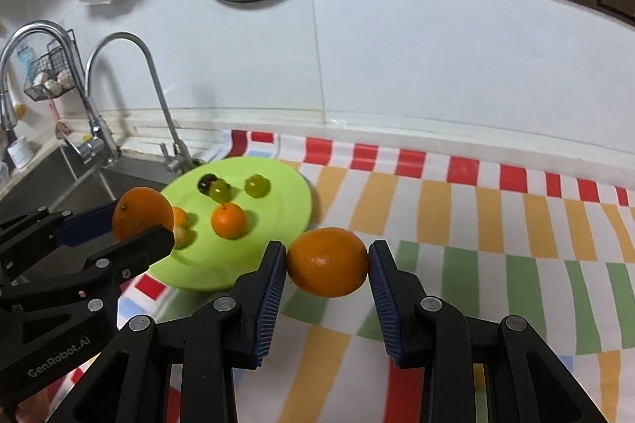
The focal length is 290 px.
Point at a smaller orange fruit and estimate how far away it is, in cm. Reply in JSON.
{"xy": [228, 217], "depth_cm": 29.3}
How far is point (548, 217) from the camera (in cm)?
28.5
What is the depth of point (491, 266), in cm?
24.9
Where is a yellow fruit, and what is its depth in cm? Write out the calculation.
Position in the image: (326, 260)
Edge pixels: (327, 227), (327, 297)
Size in the image = 297 - 227 = 70 px
True size: about 2.9 cm
Depth = focal length * true size / size in the image = 290 * 2.9 / 70 = 12.0 cm
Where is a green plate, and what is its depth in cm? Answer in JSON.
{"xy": [212, 262], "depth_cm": 28.1}
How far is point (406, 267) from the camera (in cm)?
26.5
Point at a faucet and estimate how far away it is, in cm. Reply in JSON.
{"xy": [178, 163], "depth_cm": 42.4}
